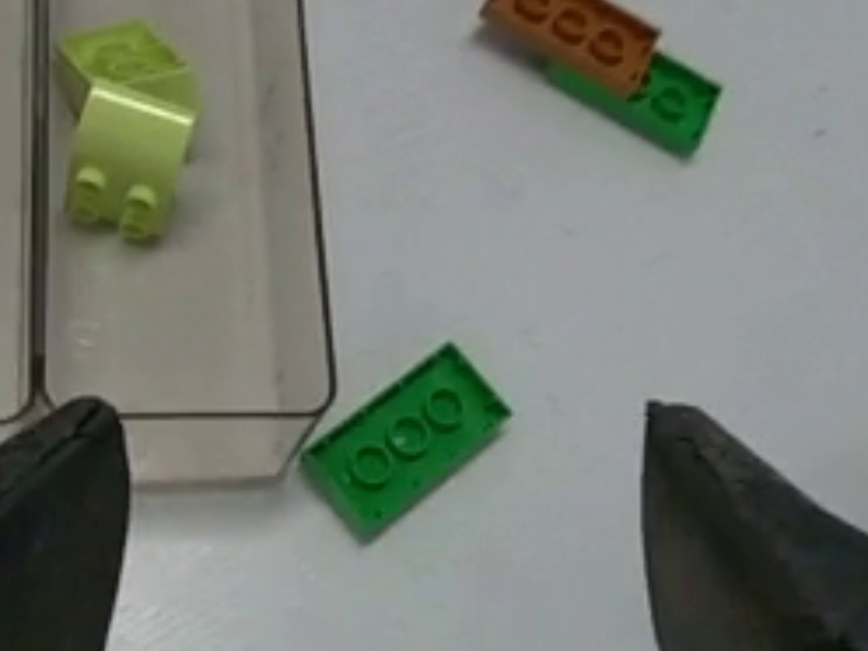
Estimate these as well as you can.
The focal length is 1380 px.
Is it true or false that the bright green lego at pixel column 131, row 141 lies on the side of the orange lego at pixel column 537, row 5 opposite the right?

True

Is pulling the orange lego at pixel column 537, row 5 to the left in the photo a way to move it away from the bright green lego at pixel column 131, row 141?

No

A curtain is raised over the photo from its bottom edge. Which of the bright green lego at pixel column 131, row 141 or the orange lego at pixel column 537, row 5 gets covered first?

The bright green lego

